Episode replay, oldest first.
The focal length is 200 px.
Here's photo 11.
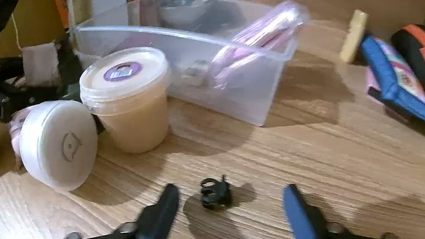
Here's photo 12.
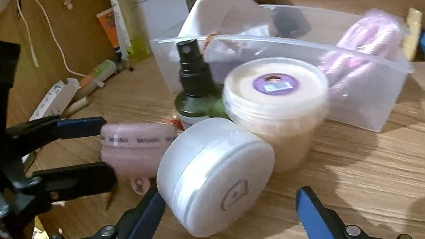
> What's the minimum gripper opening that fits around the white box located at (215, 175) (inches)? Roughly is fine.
2
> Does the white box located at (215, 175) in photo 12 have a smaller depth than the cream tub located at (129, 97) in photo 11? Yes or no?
yes
